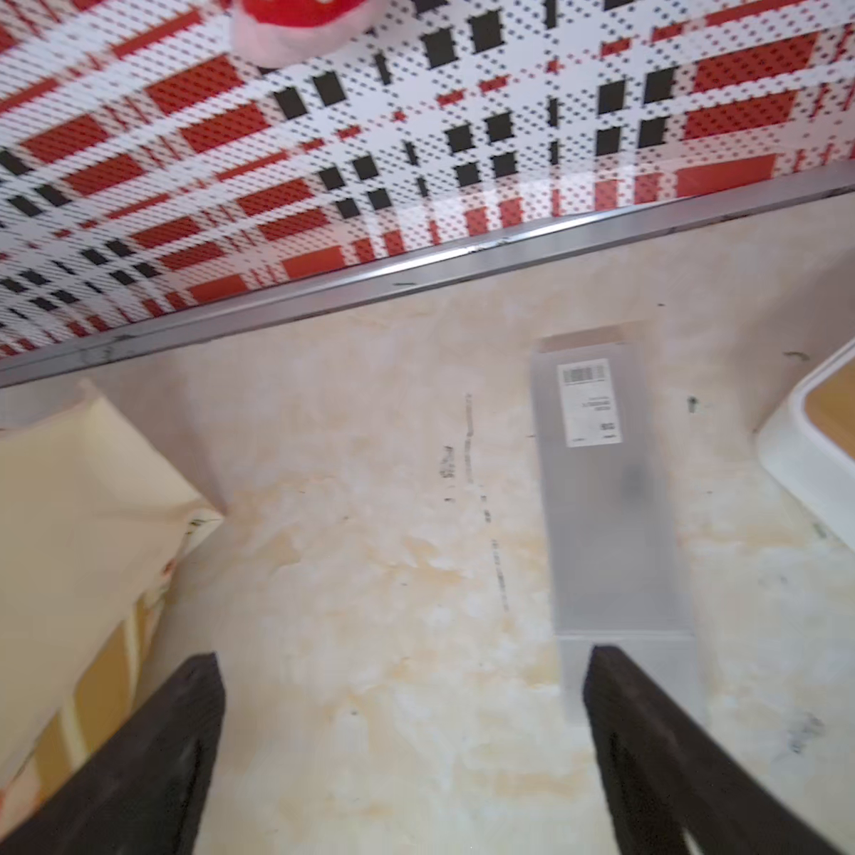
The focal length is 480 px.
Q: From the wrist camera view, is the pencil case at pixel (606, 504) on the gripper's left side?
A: Nope.
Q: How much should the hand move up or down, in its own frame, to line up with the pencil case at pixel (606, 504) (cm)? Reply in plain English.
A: The up/down move of the end effector in its own frame that lines it up with the pencil case at pixel (606, 504) is 9.1 cm down.
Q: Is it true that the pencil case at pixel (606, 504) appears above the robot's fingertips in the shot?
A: Yep.
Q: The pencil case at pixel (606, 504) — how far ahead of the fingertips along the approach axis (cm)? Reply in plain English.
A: The forward offset of the pencil case at pixel (606, 504) from the gripper's fingertips along the approach axis is 18.7 cm.
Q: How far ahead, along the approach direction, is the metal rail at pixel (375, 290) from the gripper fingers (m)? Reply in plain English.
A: The approach-axis offset between the TCP and the metal rail at pixel (375, 290) is 0.379 m.
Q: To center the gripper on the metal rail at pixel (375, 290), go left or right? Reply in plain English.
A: Measured against the claw, the metal rail at pixel (375, 290) lies left.
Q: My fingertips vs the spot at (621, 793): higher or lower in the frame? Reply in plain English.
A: The fingertips are higher in the frame.
